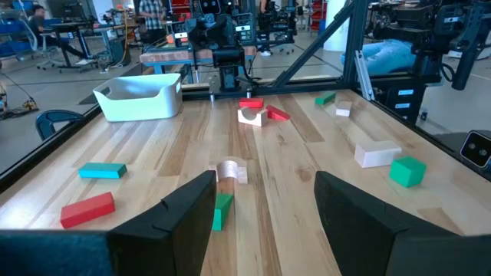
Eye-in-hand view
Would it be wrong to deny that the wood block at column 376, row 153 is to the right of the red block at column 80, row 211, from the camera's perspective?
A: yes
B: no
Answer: A
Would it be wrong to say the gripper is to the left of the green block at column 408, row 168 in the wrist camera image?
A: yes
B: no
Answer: B
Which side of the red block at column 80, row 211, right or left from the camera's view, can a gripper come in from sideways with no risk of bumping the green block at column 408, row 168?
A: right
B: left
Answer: B
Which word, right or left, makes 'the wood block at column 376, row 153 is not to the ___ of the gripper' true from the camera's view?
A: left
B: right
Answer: A
